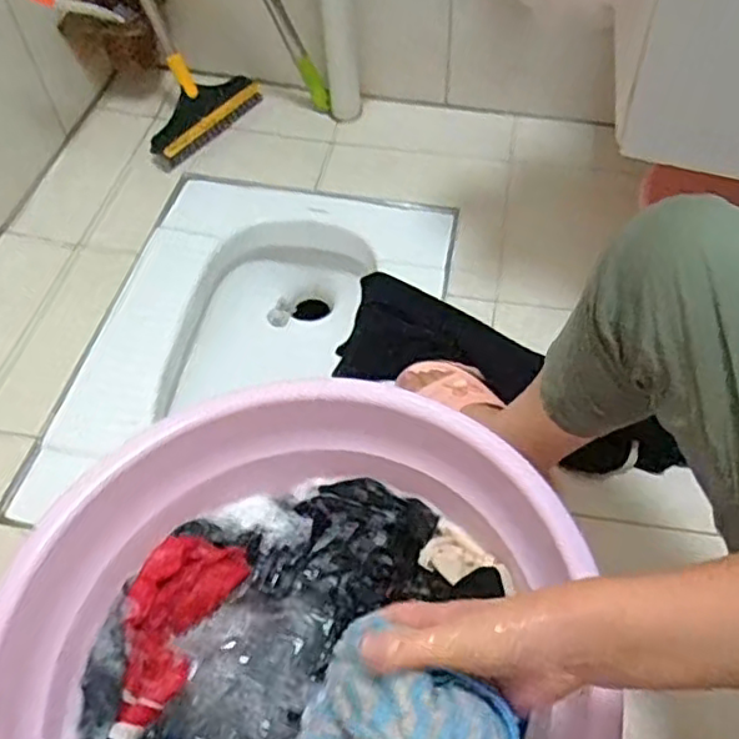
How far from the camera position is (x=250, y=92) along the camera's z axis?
1139 millimetres

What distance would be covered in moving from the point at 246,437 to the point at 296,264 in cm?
45.9

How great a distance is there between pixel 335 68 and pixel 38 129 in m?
0.423

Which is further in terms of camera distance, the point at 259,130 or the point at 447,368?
the point at 259,130

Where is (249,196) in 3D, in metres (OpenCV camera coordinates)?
(-0.174, -0.257, 1.091)

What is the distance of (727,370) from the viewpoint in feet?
1.367

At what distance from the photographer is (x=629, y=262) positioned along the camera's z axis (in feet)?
1.507

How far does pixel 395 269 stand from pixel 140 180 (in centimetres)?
38.5

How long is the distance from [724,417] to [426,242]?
65.6 cm

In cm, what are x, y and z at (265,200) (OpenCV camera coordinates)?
(-15.0, -25.1, 108.9)

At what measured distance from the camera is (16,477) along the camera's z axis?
857 millimetres

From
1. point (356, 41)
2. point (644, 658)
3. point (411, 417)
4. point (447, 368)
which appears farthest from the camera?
point (356, 41)

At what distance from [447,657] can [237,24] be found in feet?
3.096

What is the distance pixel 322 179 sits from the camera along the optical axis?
1.126 meters

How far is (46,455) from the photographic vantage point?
0.879m

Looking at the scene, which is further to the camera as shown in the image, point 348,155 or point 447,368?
point 348,155

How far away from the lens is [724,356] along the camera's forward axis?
0.415 metres

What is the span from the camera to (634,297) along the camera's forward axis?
462 millimetres

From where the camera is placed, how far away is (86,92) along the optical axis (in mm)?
1092

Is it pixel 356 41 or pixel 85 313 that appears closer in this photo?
pixel 85 313

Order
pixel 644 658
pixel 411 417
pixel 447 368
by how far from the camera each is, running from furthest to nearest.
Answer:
pixel 447 368 > pixel 411 417 > pixel 644 658

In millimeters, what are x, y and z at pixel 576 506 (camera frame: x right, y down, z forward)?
(229, 148, 818)

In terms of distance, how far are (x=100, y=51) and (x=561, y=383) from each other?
2.770ft
